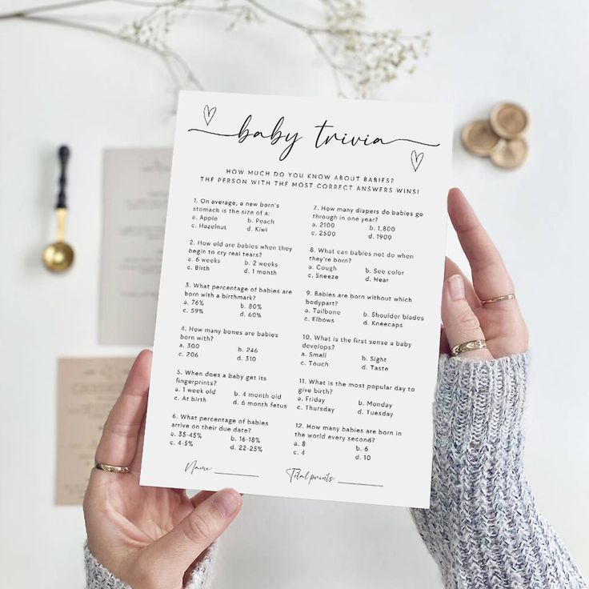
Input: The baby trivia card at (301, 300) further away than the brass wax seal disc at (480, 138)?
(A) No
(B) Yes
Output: A
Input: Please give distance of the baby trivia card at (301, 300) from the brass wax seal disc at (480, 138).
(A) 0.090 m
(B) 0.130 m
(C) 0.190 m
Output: C
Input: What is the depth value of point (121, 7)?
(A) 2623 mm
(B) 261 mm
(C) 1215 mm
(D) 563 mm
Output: D
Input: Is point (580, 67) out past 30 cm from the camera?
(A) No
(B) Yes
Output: B
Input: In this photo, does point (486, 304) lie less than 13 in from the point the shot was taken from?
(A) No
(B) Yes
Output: A
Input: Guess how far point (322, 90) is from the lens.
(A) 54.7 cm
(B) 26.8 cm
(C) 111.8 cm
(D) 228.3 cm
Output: A
